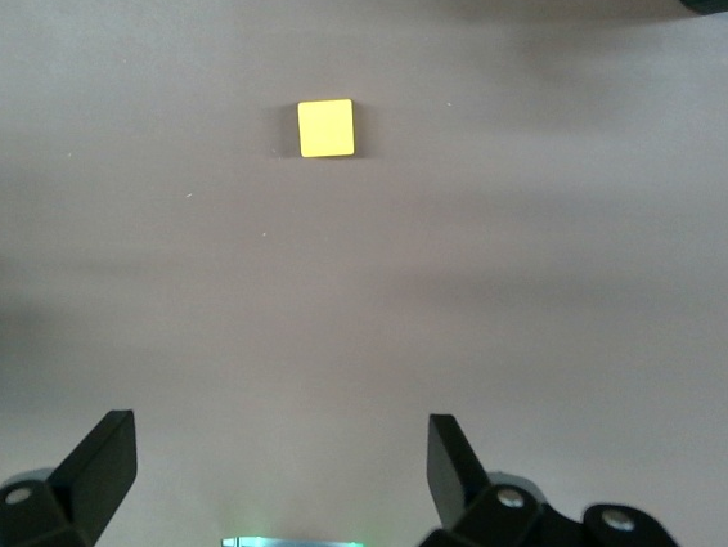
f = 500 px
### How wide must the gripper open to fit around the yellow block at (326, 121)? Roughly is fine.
around 5 centimeters

